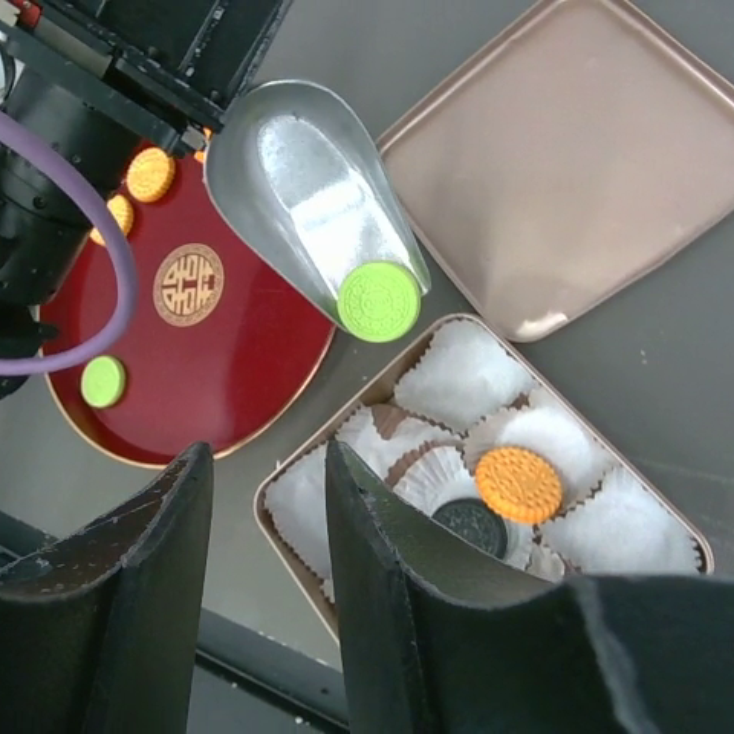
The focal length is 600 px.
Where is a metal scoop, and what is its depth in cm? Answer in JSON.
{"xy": [306, 191], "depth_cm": 30.5}
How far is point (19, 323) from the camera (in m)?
0.304
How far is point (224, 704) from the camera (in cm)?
42.5
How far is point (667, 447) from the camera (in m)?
0.330
